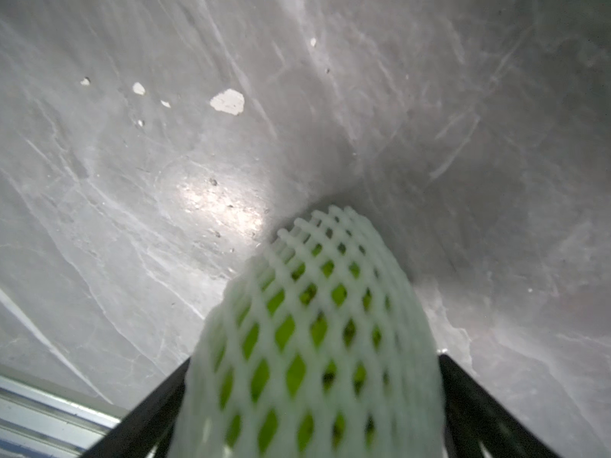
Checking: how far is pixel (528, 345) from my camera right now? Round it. About 0.13 m.
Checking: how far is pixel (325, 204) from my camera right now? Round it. About 0.11 m.
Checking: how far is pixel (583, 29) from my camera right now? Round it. About 0.08 m.
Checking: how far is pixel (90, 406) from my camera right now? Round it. About 0.18 m.
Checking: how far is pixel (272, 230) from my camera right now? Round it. About 0.12 m.
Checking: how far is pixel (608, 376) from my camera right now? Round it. About 0.14 m.
